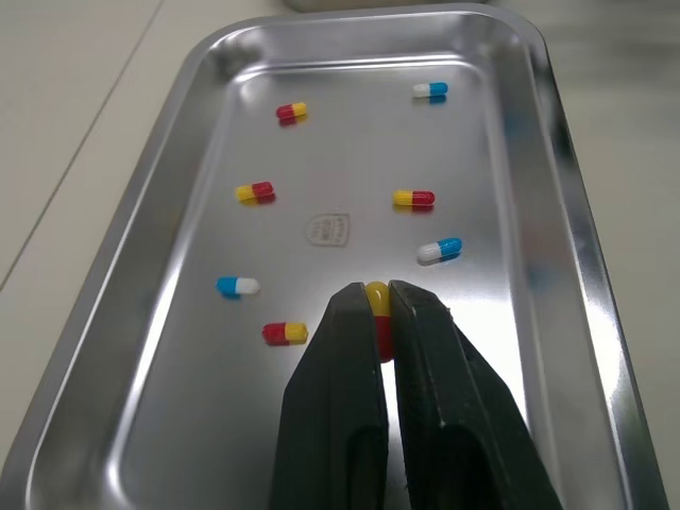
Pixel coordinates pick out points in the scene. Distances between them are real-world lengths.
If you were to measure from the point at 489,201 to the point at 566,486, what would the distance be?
0.408 feet

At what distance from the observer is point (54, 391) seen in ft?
0.526

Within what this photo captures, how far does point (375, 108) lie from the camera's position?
0.252 metres

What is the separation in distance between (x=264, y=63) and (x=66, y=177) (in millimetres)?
147

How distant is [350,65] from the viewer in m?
0.276

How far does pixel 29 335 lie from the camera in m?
0.199

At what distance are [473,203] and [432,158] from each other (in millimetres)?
36

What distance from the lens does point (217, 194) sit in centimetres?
23.3

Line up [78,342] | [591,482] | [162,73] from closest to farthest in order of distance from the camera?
[591,482], [78,342], [162,73]

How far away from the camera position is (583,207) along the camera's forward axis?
17.0cm

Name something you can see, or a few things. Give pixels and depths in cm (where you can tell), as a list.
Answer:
- capsules (412, 198): 20.7 cm
- capsule (375, 295)

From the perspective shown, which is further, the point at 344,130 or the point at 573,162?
the point at 344,130

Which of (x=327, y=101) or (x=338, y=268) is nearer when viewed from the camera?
(x=338, y=268)

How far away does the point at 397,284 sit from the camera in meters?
0.101

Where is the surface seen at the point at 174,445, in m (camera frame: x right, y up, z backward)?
(-0.069, -0.077, -0.167)

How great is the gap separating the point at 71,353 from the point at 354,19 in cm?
24.4

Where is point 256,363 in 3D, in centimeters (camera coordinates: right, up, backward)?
(-3.8, -4.7, -18.1)

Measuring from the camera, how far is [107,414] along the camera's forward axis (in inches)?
6.77
